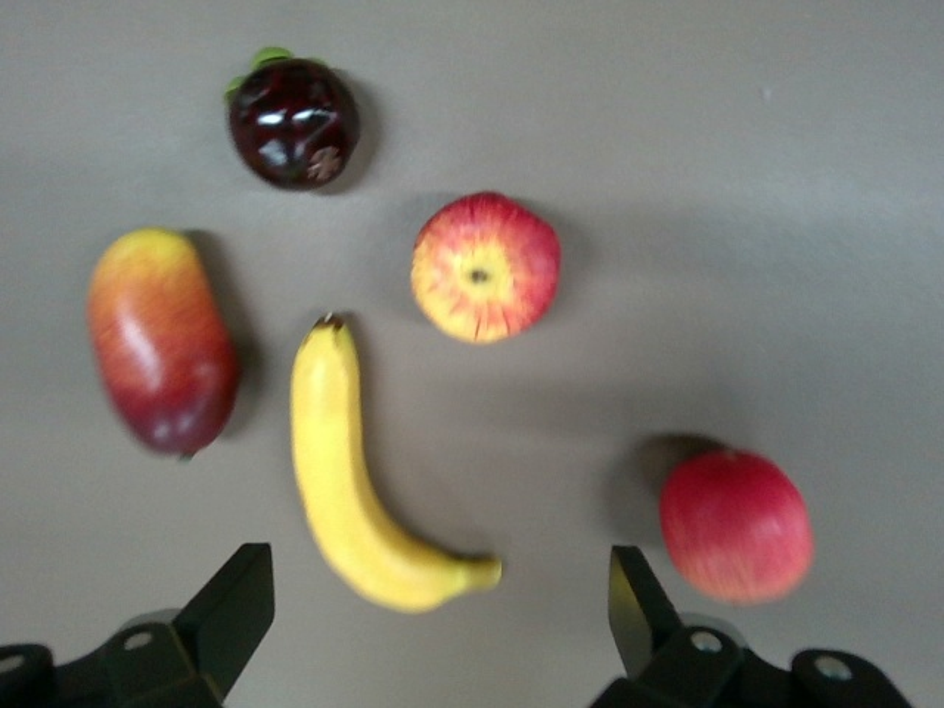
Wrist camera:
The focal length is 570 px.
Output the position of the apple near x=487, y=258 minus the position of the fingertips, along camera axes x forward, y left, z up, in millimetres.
(90, -15, 107)
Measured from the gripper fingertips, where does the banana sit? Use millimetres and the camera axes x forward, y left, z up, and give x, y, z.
(168, 41, -58)
